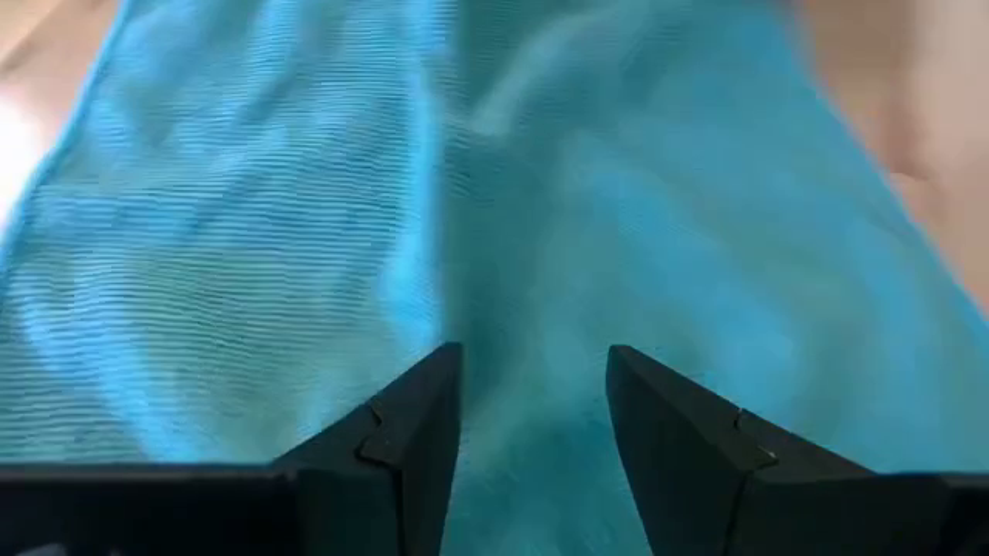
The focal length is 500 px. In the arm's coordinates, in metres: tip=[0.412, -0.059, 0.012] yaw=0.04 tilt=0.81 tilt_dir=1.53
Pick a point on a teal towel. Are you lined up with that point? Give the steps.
Teal towel: at (356, 179)
Going straight down, the gripper lands at: (526, 402)
Error right in the picture: about -0.053 m
Error up in the picture: about 0.068 m
Picture right, in the arm's axes = (cos(yaw), sin(yaw)) = (cos(0.04), sin(0.04)) = (0.999, 0.040)
Picture up, in the arm's axes = (-sin(yaw), cos(yaw)) = (-0.040, 0.999)
Move = error right * picture right + error up * picture up = -0.053 * (0.999, 0.040) + 0.068 * (-0.040, 0.999) = (-0.056, 0.066) m
Target = tip + move = (0.412, -0.059) + (-0.056, 0.066) = (0.356, 0.007) m
Distance to move = sqrt((-0.056)^2 + 0.066^2) = 0.087 m
Lined up (within 0.02 m)? 0.087 >= 0.02, so no
